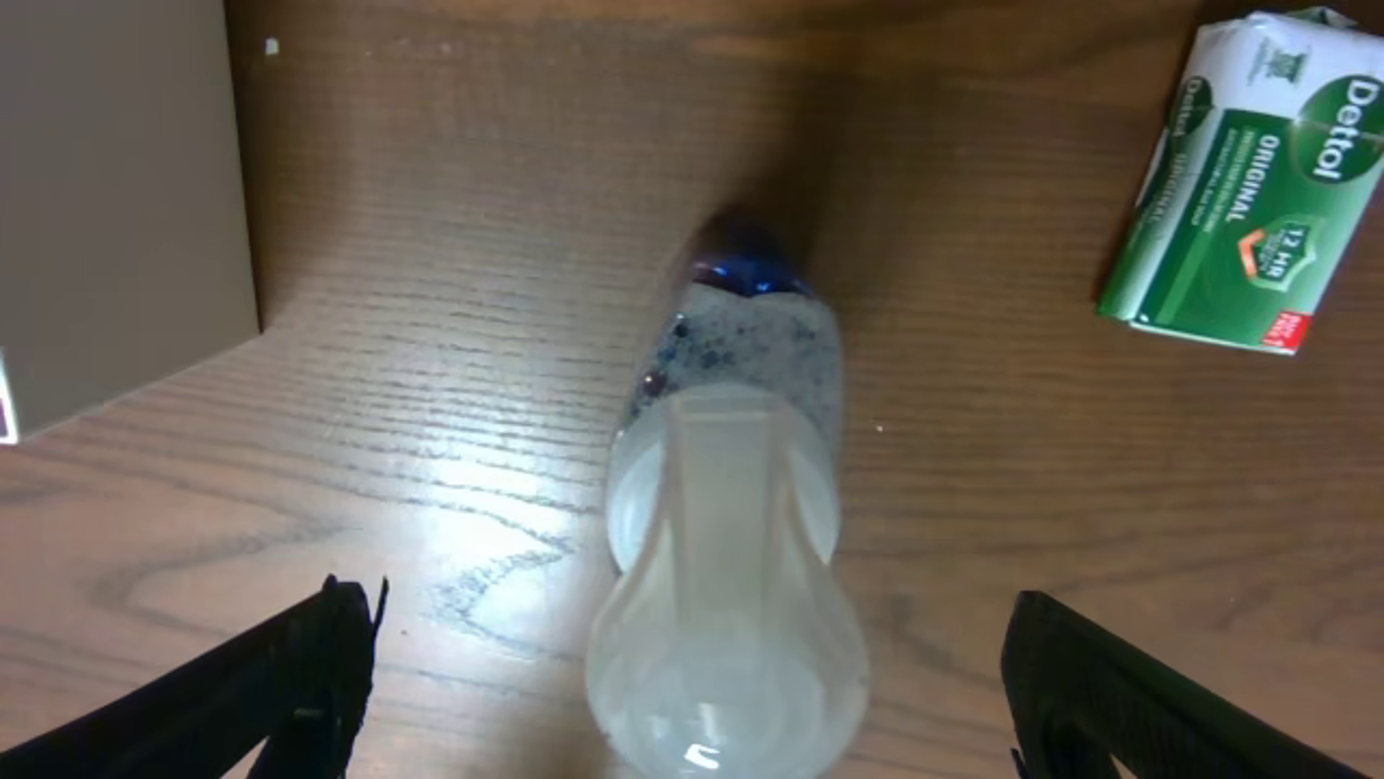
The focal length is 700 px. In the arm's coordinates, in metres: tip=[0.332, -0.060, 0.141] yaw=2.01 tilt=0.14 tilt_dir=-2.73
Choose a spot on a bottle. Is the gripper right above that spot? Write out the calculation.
Bottle: at (727, 658)
Spot straight below the gripper: (684, 644)
Error right in the picture ~ 0.005 m
Error up in the picture ~ 0.008 m
Picture right, in the arm's axes = (cos(yaw), sin(yaw)) = (cos(2.01), sin(2.01)) = (-0.425, 0.905)
Picture up, in the arm's axes = (-sin(yaw), cos(yaw)) = (-0.905, -0.425)
Move = error right * picture right + error up * picture up = 0.005 * (-0.425, 0.905) + 0.008 * (-0.905, -0.425) = (-0.009, 0.001) m
Goal = tip + move = (0.332, -0.060) + (-0.009, 0.001) = (0.323, -0.059) m
Length of the move = sqrt((-0.009)**2 + 0.001**2) = 0.009 m
Lined up (within 0.02 m)? 0.009 < 0.02, so yes
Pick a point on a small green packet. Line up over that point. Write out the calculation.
Small green packet: at (1266, 169)
Spot straight below the gripper: (684, 644)
Error right in the picture ~ 0.157 m
Error up in the picture ~ 0.064 m
Picture right, in the arm's axes = (cos(yaw), sin(yaw)) = (cos(2.01), sin(2.01)) = (-0.425, 0.905)
Picture up, in the arm's axes = (-sin(yaw), cos(yaw)) = (-0.905, -0.425)
Move = error right * picture right + error up * picture up = 0.157 * (-0.425, 0.905) + 0.064 * (-0.905, -0.425) = (-0.125, 0.115) m
Goal = tip + move = (0.332, -0.060) + (-0.125, 0.115) = (0.207, 0.055) m
Length of the move = sqrt((-0.125)**2 + 0.115**2) = 0.170 m
Lined up before the move (within 0.02 m)? 0.170 >= 0.02, so no
